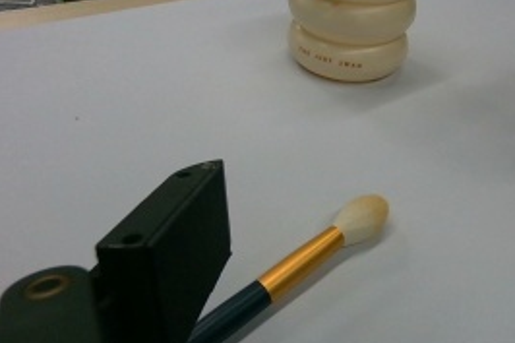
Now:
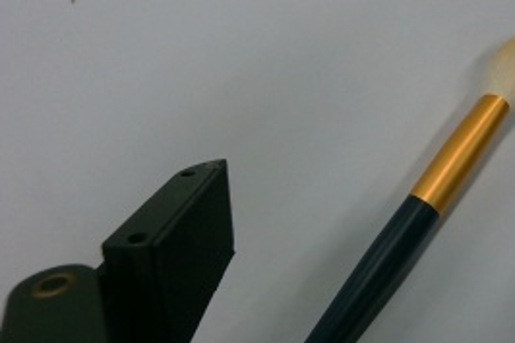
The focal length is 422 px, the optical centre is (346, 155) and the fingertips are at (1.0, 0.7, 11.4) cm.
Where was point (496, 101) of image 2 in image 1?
[334, 231]
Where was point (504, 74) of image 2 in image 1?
[344, 215]
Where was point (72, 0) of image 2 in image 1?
[76, 118]
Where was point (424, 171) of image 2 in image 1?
[273, 267]
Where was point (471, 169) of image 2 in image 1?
[307, 276]
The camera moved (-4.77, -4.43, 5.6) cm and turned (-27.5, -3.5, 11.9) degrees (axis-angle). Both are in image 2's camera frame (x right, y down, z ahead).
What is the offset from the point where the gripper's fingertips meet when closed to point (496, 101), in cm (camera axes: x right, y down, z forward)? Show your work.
Same point in image 1: (334, 231)
Lens distortion: small
With the camera's turn undone = (334, 231) rotated by (27.5, 3.5, -11.9) degrees = (355, 23)
Parallax in x = 355 - 496 = -141 px
Pixels from centre = 355 - 346 = 9 px
Depth = (focal length * move right - pixels from centre * move ahead) / parallax = (422 * (-4.77) - 9 * 5.6) / (-141) = (-2012.94 - 50.4) / (-141) = -2063.34 / (-141) = 14.6 cm
Right of the camera = (x - centre x) * depth / focal length = (496 - 346) * 14.6 / 422 = 5.2 cm
Down from the camera = (y - centre y) * depth / focal length = (101 - 155) * 14.6 / 422 = -1.9 cm
From the fingertips = (right, down, depth) - fingertips = (5.2, -1.9, 14.6) - (1.0, 0.7, 11.4) = (4.2, -2.6, 3.2) cm
Between the fingers? no
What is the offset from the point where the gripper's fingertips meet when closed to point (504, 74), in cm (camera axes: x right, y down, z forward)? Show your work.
Same point in image 1: (344, 215)
Lens distortion: small
With the camera's turn undone = (344, 215) rotated by (27.5, 3.5, -11.9) degrees = (362, 4)
Parallax in x = 362 - 504 = -142 px
Pixels from centre = 362 - 346 = 16 px
Depth = (focal length * move right - pixels from centre * move ahead) / parallax = (422 * (-4.77) - 16 * 5.6) / (-142) = (-2012.94 - 89.6) / (-142) = -2102.54 / (-142) = 14.8 cm
Right of the camera = (x - centre x) * depth / focal length = (504 - 346) * 14.8 / 422 = 5.5 cm
Down from the camera = (y - centre y) * depth / focal length = (74 - 155) * 14.8 / 422 = -2.8 cm
From the fingertips = (right, down, depth) - fingertips = (5.5, -2.8, 14.8) - (1.0, 0.7, 11.4) = (4.5, -3.5, 3.4) cm
Between the fingers? no
